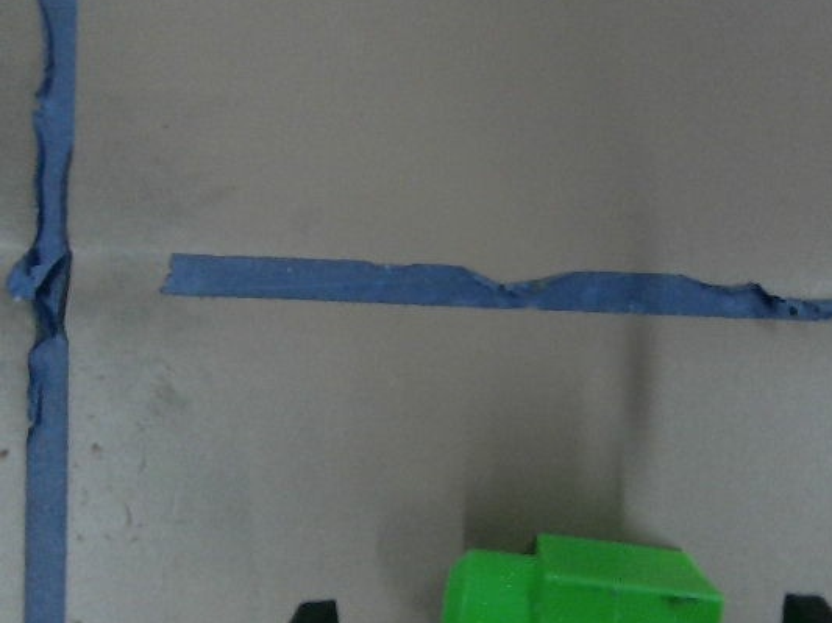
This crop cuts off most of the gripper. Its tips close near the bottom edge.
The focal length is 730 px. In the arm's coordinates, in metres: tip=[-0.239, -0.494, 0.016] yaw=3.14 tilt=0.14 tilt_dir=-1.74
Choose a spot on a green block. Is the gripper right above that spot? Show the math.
Green block: pixel (611, 619)
Spot straight below the gripper: (556, 614)
Error right in the picture ≈ 0.010 m
Error up in the picture ≈ 0.002 m
Picture right, in the arm's axes = (cos(yaw), sin(yaw)) = (cos(3.14), sin(3.14)) = (-1.000, 0.002)
Picture up, in the arm's axes = (-sin(yaw), cos(yaw)) = (-0.002, -1.000)
Move = error right × picture right + error up × picture up = 0.010 × (-1.000, 0.002) + 0.002 × (-0.002, -1.000) = (-0.010, -0.002) m
New position = tip + move = (-0.239, -0.494) + (-0.010, -0.002) = (-0.249, -0.496) m
Distance to move = √((-0.010)² + (-0.002)²) = 0.010 m
Lined up (within 0.02 m)? 0.010 < 0.02, so yes
